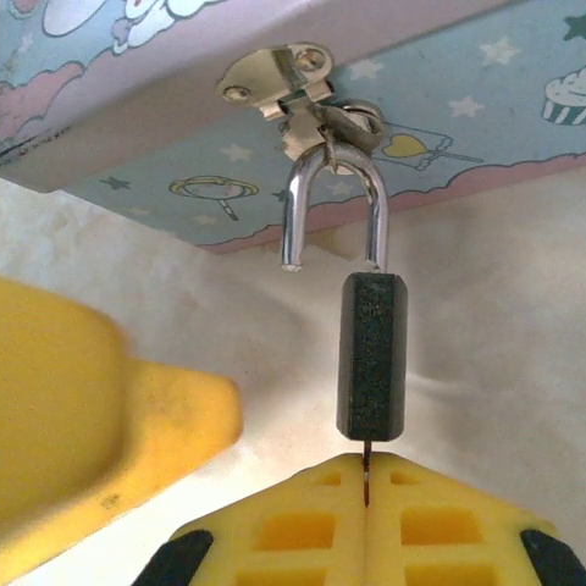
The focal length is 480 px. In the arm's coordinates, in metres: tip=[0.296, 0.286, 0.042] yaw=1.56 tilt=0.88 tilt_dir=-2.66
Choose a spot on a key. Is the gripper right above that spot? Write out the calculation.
Key: at (366, 455)
Going straight down, the gripper lands at: (426, 471)
Offset right in the picture ≈ 0.004 m
Offset up in the picture ≈ 0.005 m
Picture right, in the arm's axes = (cos(yaw), sin(yaw)) = (cos(1.56), sin(1.56)) = (0.011, 1.000)
Picture up, in the arm's axes = (-sin(yaw), cos(yaw)) = (-1.000, 0.011)
Move = offset right × picture right + offset up × picture up = 0.004 × (0.011, 1.000) + 0.005 × (-1.000, 0.011) = (-0.005, 0.004) m
Goal = tip + move = (0.296, 0.286) + (-0.005, 0.004) = (0.291, 0.290) m
Distance to move = √((-0.005)² + 0.004²) = 0.006 m
Lined up (within 0.02 m)? 0.006 < 0.02, so yes
